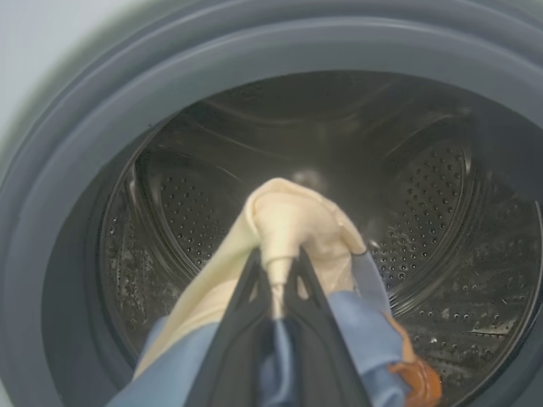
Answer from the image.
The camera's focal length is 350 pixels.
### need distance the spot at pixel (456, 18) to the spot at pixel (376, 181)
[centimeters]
37.9 cm

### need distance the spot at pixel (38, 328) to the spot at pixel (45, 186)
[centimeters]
7.6 cm

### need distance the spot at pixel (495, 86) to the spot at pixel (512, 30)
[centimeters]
1.8 cm

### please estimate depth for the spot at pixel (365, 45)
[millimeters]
115 mm

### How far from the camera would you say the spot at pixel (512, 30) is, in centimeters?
11.2 cm

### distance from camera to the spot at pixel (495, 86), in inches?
4.7 in

